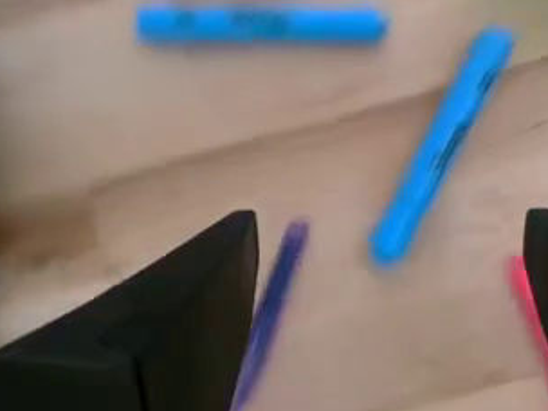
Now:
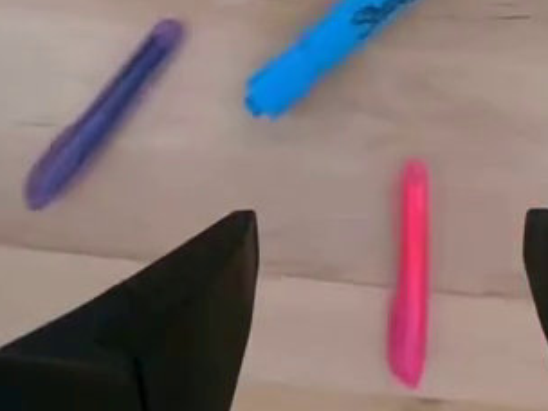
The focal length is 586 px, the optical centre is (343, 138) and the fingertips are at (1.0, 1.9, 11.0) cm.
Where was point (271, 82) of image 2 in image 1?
[388, 233]
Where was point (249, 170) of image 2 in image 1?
[394, 316]
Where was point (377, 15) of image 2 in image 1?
[443, 159]
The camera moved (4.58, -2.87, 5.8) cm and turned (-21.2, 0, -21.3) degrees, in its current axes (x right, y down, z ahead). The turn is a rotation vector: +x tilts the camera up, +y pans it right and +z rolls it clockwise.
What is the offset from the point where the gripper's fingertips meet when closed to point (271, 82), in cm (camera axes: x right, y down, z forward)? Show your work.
Same point in image 1: (388, 233)
Lens distortion: small
With the camera's turn undone = (388, 233) rotated by (21.2, 0, 21.3) degrees = (391, 29)
Parallax in x = 391 − 271 = 120 px
Pixels from centre = 391 − 343 = 48 px
Depth = (focal length × move right − pixels from centre × move ahead) ÷ parallax = (586 × 4.58 − 48 × 5.8) ÷ 120 = (2683.88 − 278.4) ÷ 120 = 2405.48 ÷ 120 = 20.0 cm
Right of the camera = (x − centre x) × depth ÷ focal length = (271 − 343) × 20.0 ÷ 586 = -2.5 cm
Down from the camera = (y − centre y) × depth ÷ focal length = (82 − 138) × 20.0 ÷ 586 = -1.9 cm
Offset = (right, down, depth) − fingertips = (-2.5, -1.9, 20.0) − (1.0, 1.9, 11.0) = (-3.5, -3.8, 9.0) cm
Would closing now pinch that exact spot? no
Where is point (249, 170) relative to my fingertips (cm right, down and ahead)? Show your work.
Same point in image 1: (394, 316)
Lens distortion: small
With the camera's turn undone = (394, 316) rotated by (21.2, 0, 21.3) degrees = (366, 105)
Parallax in x = 366 − 249 = 117 px
Pixels from centre = 366 − 343 = 23 px
Depth = (focal length × move right − pixels from centre × move ahead) ÷ parallax = (586 × 4.58 − 23 × 5.8) ÷ 117 = (2683.88 − 133.4) ÷ 117 = 2550.48 ÷ 117 = 21.8 cm
Right of the camera = (x − centre x) × depth ÷ focal length = (249 − 343) × 21.8 ÷ 586 = -3.5 cm
Down from the camera = (y − centre y) × depth ÷ focal length = (170 − 138) × 21.8 ÷ 586 = 1.2 cm
Offset = (right, down, depth) − fingertips = (-3.5, 1.2, 21.8) − (1.0, 1.9, 11.0) = (-4.5, -0.7, 10.8) cm
Would closing now pinch that exact spot? no
